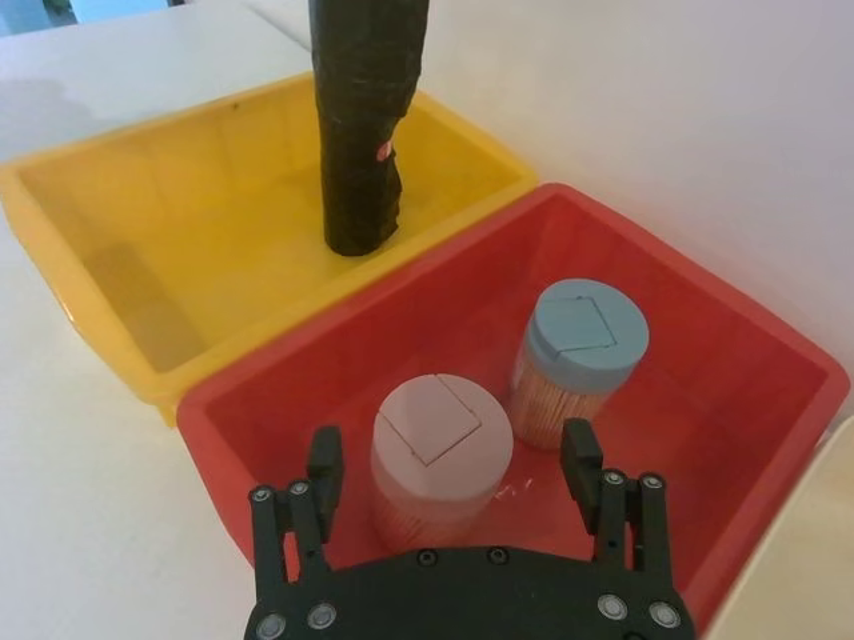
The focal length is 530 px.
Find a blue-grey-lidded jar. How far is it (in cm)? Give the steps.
Position in the image: (585, 343)
Opposite edges: (523, 341), (616, 388)
Apparent size = √((616 − 523)² + (388 − 341)²) = 104 px
Actual size ≈ 4.4 cm
Depth = focal length × actual size ÷ apparent size = 530 × 4.4 ÷ 104 = 22.4 cm
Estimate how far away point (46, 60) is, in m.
0.483
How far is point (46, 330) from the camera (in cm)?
30.1
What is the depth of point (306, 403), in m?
0.260
